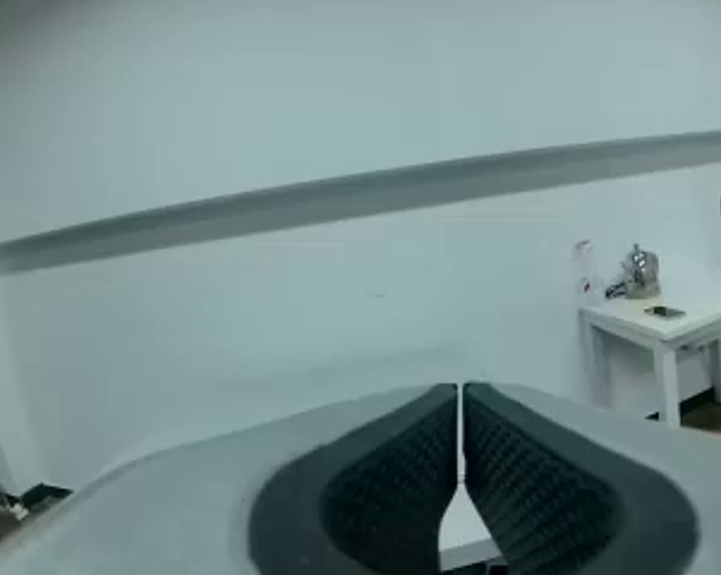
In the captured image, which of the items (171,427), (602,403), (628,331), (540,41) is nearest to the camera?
(628,331)

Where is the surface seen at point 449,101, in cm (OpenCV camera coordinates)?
(33.4, -74.9, 130.3)

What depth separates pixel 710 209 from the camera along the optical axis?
1271 millimetres

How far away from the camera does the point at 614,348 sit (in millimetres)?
1416

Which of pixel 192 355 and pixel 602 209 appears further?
pixel 192 355

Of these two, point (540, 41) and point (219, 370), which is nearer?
point (540, 41)

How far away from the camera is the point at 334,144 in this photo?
138.6 centimetres

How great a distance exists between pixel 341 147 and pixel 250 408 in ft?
4.003

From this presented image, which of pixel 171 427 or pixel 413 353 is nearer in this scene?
pixel 413 353

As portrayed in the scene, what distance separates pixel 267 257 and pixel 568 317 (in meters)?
1.364

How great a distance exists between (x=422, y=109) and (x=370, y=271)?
717 mm

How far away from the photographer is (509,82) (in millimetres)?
1257

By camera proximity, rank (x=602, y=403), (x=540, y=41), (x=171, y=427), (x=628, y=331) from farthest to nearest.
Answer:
1. (x=171, y=427)
2. (x=602, y=403)
3. (x=540, y=41)
4. (x=628, y=331)

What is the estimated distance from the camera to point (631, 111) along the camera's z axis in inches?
46.58

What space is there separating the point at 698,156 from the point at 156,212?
267.1cm

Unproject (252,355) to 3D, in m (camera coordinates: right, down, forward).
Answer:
(-0.481, 0.307, 1.676)

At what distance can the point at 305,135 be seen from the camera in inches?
55.04

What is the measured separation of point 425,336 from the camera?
5.087 ft

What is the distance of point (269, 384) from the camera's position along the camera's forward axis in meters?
1.676

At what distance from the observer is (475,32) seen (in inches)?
49.24

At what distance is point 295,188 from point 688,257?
75.30 inches

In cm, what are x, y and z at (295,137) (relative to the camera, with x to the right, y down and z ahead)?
(-27.9, -58.9, 140.5)

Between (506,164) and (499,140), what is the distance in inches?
6.59
